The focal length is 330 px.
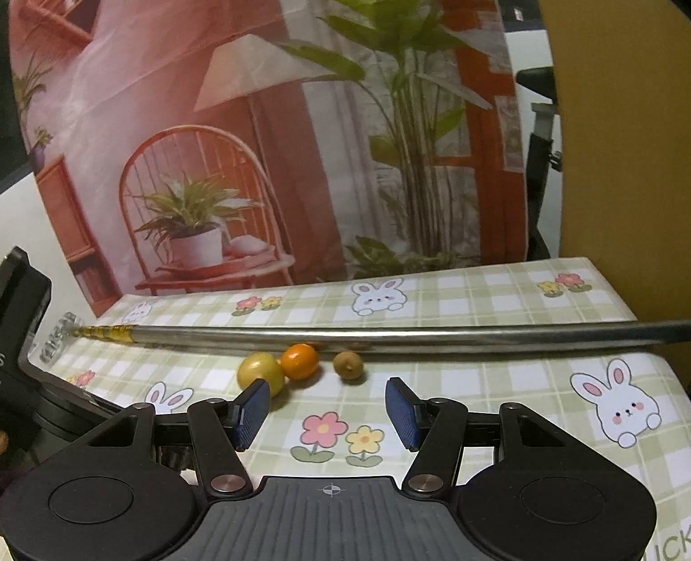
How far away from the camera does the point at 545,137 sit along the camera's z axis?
680 millimetres

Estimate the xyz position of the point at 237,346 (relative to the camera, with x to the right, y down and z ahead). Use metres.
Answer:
(-0.127, 0.077, 0.379)

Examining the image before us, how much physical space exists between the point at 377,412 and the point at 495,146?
1.669 feet

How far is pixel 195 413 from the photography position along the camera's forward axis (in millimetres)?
86

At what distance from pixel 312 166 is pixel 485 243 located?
0.36 metres

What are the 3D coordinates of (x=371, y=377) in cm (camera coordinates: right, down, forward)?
(2.5, 9.1, 30.9)

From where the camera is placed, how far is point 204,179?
63.1 cm

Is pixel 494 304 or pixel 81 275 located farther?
pixel 81 275

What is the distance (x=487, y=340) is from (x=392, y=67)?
473mm

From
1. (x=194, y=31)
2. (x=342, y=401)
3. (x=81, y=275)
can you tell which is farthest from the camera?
(x=81, y=275)

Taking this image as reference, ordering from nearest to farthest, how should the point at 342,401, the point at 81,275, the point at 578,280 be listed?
1. the point at 342,401
2. the point at 578,280
3. the point at 81,275

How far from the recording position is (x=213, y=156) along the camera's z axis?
0.60 meters

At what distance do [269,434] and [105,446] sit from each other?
233mm

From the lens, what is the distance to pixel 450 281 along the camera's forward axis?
435 mm

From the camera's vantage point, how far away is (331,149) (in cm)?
58.3

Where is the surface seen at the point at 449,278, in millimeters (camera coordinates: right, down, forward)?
(141, -3, 442)

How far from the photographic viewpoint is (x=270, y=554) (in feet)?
0.11

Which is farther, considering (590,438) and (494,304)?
(494,304)

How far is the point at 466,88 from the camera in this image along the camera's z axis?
494 millimetres

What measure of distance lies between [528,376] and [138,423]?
295mm

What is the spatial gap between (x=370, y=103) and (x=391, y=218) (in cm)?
22.2

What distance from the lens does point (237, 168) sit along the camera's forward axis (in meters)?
0.62
